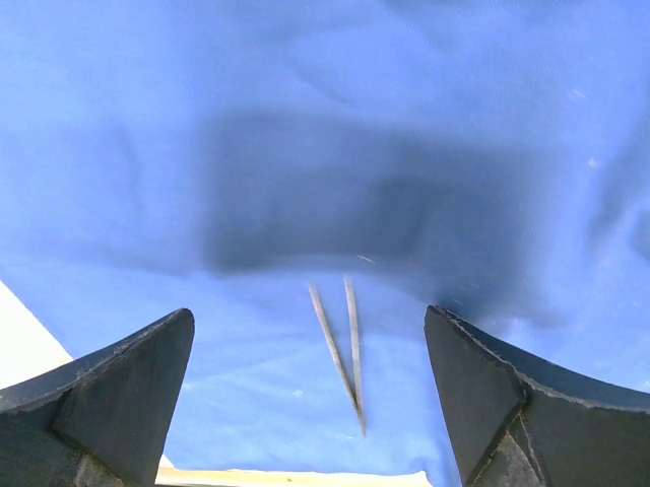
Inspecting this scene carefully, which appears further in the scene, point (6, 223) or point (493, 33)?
point (6, 223)

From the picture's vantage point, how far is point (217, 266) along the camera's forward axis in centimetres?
16.7

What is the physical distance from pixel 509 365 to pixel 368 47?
9.0 cm

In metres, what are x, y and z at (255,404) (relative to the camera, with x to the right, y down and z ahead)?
(-0.046, 0.095, 0.238)

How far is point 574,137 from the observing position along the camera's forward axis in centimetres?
11.9

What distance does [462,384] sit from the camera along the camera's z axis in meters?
0.110

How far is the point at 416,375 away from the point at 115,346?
148mm

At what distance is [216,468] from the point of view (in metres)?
0.302

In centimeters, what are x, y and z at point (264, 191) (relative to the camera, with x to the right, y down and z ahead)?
(-2.4, -2.0, 14.1)

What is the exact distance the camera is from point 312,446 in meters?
0.265

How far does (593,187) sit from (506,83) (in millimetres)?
48

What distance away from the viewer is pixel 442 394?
12.9 centimetres

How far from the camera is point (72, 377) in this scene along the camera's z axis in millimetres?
84

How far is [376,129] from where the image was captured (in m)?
0.123

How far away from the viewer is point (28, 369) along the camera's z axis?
0.796 feet

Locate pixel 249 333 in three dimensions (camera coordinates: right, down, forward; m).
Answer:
(-0.040, 0.042, 0.194)

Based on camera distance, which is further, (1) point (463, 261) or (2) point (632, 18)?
(1) point (463, 261)

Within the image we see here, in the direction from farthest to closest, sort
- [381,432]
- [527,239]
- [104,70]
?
[381,432] > [527,239] > [104,70]

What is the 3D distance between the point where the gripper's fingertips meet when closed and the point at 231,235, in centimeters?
4.3

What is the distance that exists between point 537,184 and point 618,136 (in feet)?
0.082

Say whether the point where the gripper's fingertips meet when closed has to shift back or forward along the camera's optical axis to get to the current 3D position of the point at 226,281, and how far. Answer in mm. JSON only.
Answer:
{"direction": "forward", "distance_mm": 24}

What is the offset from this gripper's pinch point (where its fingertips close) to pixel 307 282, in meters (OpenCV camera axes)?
(-0.002, -0.009, 0.019)

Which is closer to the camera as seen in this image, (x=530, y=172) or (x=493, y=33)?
(x=493, y=33)

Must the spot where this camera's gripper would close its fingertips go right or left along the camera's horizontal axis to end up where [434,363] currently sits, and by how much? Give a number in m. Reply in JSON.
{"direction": "right", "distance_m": 0.044}

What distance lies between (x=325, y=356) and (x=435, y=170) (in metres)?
0.113

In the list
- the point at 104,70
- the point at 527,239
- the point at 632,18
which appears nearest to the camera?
the point at 632,18
